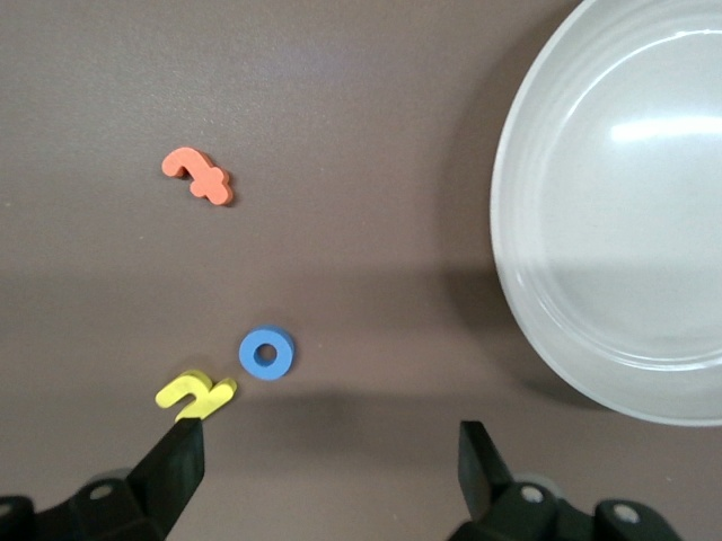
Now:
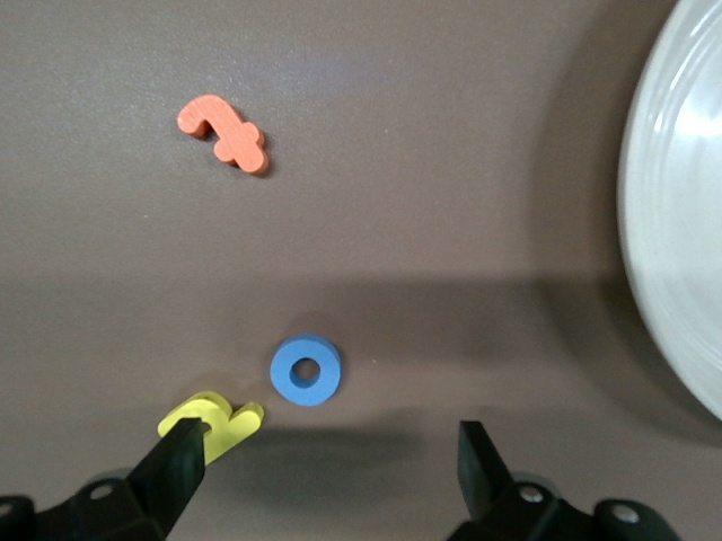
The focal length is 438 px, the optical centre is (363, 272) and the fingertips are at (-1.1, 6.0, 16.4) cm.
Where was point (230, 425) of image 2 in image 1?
[210, 395]
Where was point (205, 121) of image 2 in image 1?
[183, 166]
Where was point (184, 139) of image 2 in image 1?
[167, 178]
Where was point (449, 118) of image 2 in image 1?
[371, 158]
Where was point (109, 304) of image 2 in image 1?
[115, 304]
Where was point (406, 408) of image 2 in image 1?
[346, 382]
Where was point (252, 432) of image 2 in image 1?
[227, 400]
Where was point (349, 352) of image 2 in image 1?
[300, 339]
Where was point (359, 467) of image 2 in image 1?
[311, 428]
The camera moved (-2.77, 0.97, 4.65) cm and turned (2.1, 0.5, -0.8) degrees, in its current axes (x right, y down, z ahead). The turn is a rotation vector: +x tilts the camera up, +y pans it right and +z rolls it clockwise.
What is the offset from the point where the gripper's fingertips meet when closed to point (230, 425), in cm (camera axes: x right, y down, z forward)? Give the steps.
Match in image 1: (210, 395)
Lens distortion: small
Corrected for the turn = (210, 395) rotated by (-2.1, -0.5, 0.8) degrees = (202, 411)
Disparity in x = 202 - 230 = -28 px
Pixels from centre = 202 - 363 = -161 px
Depth = (focal length · move right - pixels from centre · move ahead) / disparity = (438 · (-2.77) - (-161) · 4.65) / (-28) = (-1213.26 - (-748.65)) / (-28) = -464.61 / (-28) = 16.6 cm
Right of the camera = (x - centre x) · depth / focal length = (230 - 363) · 16.6 / 438 = -5.0 cm
Down from the camera = (y - centre y) · depth / focal length = (425 - 272) · 16.6 / 438 = 5.8 cm
From the fingertips = (right, down, depth) - fingertips = (-5.0, 5.8, 16.6) - (-1.1, 6.0, 16.4) = (-3.9, -0.2, 0.2) cm
If I closed now, would that point be between the fingertips? maybe
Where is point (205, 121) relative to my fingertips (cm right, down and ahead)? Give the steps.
Match in image 1: (183, 166)
Lens distortion: small
Corrected for the turn = (183, 166) rotated by (-2.1, -0.5, 0.8) degrees = (181, 180)
Disparity in y = 180 - 121 = 59 px
Pixels from centre = 180 - 272 = -92 px
Depth = (focal length · move down - pixels from centre · move ahead) / disparity = (438 · 0.97 - (-92) · 4.65) / 59 = (424.86 - (-427.8)) / 59 = 852.66 / 59 = 14.5 cm
Right of the camera = (x - centre x) · depth / focal length = (205 - 363) · 14.5 / 438 = -5.2 cm
Down from the camera = (y - centre y) · depth / focal length = (121 - 272) · 14.5 / 438 = -5.0 cm
From the fingertips = (right, down, depth) - fingertips = (-5.2, -5.0, 14.5) - (-1.1, 6.0, 16.4) = (-4.1, -11.0, -1.9) cm
If I closed now, would that point be between the fingertips? no
